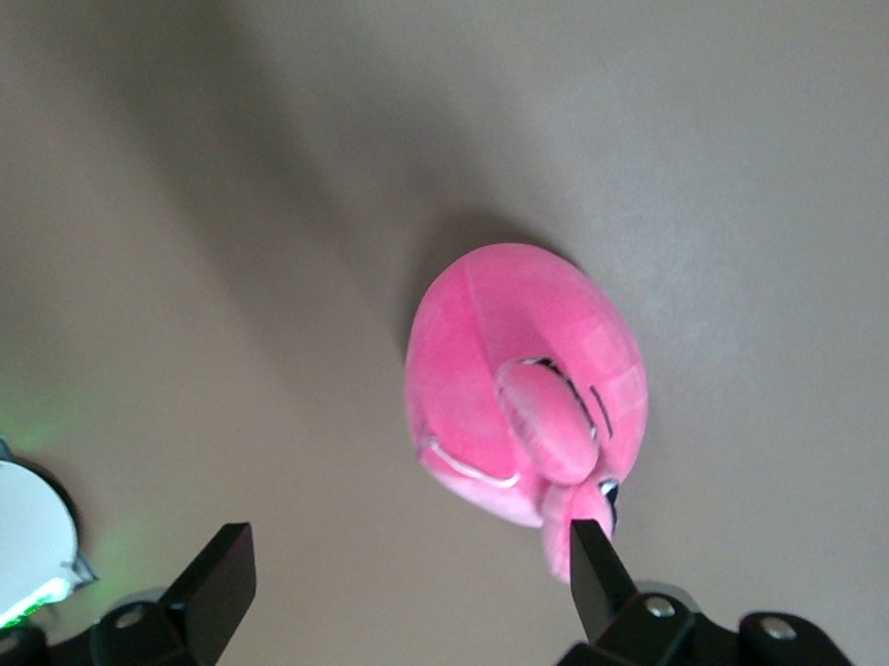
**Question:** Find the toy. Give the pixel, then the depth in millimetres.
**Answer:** (521, 401), 236 mm

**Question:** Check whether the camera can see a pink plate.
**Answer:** Nope

